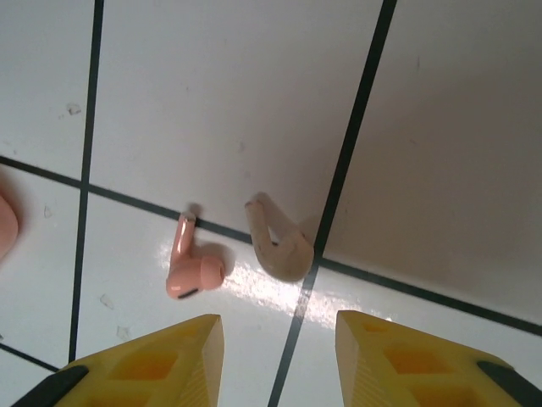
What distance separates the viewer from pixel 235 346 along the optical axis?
138 millimetres

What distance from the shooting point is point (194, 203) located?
12.8 centimetres

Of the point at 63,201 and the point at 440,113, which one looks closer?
the point at 440,113

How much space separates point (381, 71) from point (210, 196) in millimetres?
72

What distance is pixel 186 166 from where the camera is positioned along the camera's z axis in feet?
0.412

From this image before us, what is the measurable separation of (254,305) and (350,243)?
4.5 centimetres

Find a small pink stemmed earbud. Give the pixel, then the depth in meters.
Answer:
(193, 270), 0.123 meters

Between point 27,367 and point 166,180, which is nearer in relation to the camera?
point 166,180

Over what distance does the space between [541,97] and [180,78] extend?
0.370ft

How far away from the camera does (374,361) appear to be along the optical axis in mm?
64

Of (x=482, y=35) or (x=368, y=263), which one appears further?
(x=368, y=263)

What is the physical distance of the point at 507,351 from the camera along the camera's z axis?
112 millimetres

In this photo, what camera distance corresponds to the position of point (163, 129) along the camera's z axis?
0.125 meters

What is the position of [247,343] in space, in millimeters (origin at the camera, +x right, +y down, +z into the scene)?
(-9, 56, 136)

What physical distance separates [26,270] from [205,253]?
0.095 meters

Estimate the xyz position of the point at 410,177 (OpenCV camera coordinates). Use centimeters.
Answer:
(4.5, -0.9, 10.7)

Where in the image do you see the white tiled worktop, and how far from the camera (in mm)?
[212,85], 116 mm

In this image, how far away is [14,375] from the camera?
6.95 inches

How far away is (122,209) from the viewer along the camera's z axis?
13.7 centimetres
